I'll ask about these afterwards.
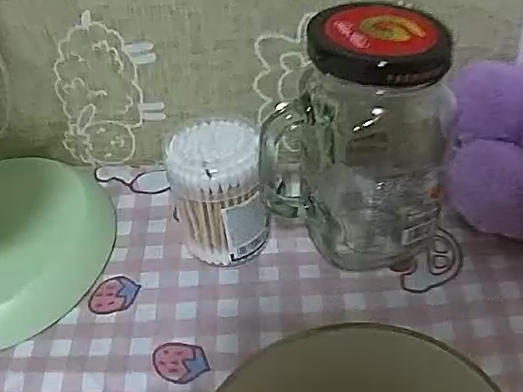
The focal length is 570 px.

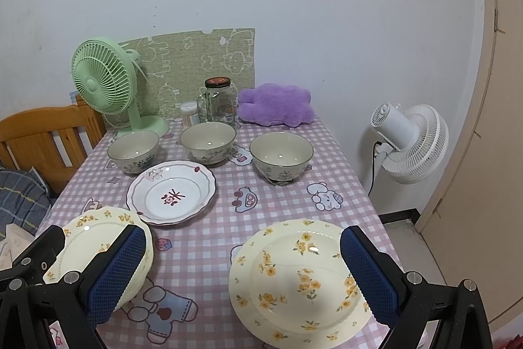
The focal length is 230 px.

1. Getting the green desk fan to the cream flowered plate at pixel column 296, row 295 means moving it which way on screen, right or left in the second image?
right
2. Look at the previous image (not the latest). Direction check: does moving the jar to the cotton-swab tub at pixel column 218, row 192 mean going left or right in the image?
left
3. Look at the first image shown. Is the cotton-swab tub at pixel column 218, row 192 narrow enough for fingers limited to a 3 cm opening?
nope
